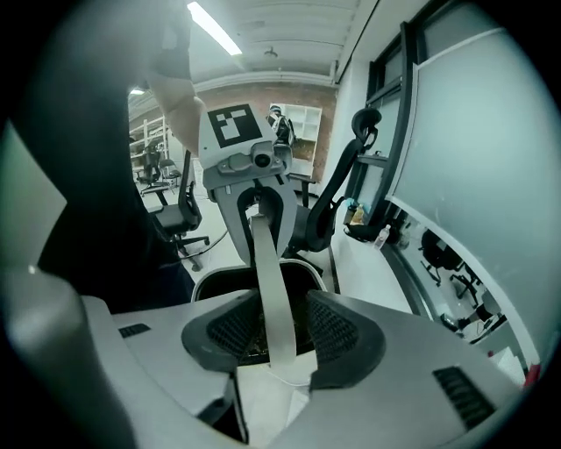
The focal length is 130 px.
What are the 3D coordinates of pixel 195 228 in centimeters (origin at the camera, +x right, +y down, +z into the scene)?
(-76.0, 2.8, 103.1)

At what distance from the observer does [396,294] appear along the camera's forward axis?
0.595 metres

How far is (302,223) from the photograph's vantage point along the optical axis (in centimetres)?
90.7

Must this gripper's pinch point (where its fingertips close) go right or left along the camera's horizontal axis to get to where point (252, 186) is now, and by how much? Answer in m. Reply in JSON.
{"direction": "left", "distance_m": 0.030}

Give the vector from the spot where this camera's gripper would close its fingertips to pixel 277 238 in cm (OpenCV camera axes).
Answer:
(0.0, -3.7, 4.6)

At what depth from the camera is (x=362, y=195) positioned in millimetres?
1737

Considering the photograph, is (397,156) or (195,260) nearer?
(397,156)

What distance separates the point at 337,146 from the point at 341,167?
1803mm

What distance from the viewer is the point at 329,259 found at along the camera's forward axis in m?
1.358

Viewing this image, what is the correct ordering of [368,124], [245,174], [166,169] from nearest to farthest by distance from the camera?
[245,174]
[368,124]
[166,169]

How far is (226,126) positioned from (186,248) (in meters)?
1.494

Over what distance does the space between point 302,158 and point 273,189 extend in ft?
9.262

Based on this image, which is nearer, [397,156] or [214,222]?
[397,156]

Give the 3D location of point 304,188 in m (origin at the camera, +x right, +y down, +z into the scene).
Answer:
(0.191, -0.324, 1.151)

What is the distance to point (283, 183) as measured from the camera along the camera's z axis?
0.552 feet

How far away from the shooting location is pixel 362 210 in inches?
49.67

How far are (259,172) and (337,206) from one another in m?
0.699

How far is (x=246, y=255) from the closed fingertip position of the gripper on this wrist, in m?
0.052

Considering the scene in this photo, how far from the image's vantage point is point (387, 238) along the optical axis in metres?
0.890

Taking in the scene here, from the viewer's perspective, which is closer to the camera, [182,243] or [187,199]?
[187,199]

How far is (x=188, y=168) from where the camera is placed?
0.726 m

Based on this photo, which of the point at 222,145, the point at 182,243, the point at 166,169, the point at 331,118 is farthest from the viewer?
the point at 166,169

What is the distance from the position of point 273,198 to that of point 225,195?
6.0 centimetres

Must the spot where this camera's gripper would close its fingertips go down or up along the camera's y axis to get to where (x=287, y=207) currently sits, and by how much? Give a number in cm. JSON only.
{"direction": "up", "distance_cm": 7.5}

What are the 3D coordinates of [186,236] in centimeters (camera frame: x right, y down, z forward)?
(-114.0, 13.1, 135.3)

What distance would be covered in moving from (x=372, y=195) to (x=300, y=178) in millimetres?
1020

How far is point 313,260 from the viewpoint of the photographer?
132.9 centimetres
